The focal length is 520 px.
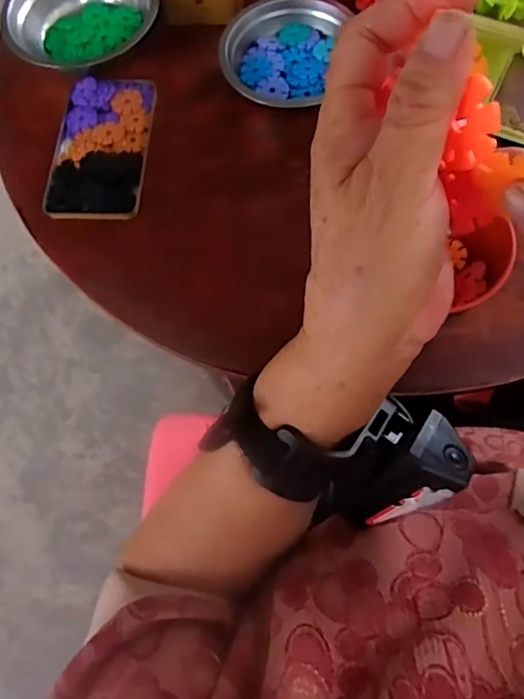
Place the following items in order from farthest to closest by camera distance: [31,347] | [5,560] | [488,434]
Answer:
1. [31,347]
2. [5,560]
3. [488,434]

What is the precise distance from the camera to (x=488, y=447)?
0.41m

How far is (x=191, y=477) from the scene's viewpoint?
26.0cm

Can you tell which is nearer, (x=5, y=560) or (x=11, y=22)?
(x=11, y=22)

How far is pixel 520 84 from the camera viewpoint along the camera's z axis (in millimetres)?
525

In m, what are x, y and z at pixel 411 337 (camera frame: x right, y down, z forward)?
(0.056, -0.005, 0.197)

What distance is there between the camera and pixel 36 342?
105.9 cm

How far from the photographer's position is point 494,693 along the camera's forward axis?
0.19 m

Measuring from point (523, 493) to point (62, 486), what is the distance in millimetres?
795

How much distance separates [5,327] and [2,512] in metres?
0.35

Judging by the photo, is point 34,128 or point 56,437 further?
point 56,437

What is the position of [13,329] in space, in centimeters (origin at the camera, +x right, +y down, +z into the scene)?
(-49.3, -4.1, 103.4)

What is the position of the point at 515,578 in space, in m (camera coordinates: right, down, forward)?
(0.109, 0.098, 0.231)

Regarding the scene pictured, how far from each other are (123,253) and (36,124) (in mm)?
185

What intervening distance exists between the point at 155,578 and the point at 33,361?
887 mm

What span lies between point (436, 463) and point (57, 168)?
1.495 ft

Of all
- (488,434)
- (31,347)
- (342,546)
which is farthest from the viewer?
(31,347)

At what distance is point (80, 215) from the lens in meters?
0.49

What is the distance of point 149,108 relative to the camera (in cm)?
52.5

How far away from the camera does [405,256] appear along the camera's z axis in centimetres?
17.1

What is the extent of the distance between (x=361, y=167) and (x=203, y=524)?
0.581ft

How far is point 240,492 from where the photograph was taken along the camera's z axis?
0.812 ft
